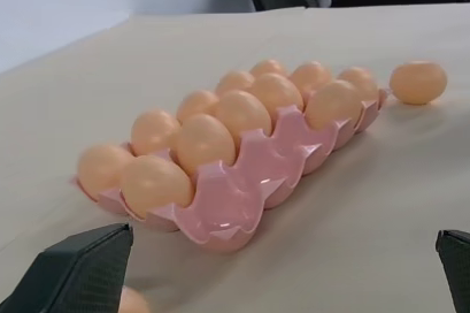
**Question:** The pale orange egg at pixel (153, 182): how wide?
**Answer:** 3.8 cm

